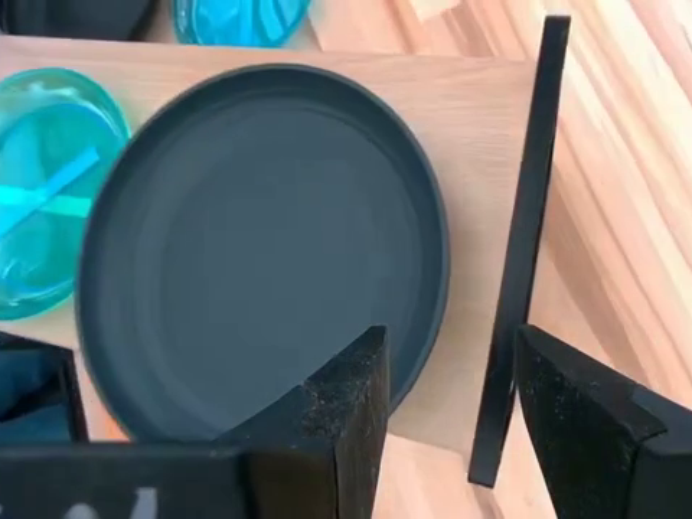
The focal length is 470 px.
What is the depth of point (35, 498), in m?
0.036
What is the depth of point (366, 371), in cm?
7.9
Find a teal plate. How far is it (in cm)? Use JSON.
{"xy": [28, 188], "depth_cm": 29.5}
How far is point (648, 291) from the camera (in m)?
0.347
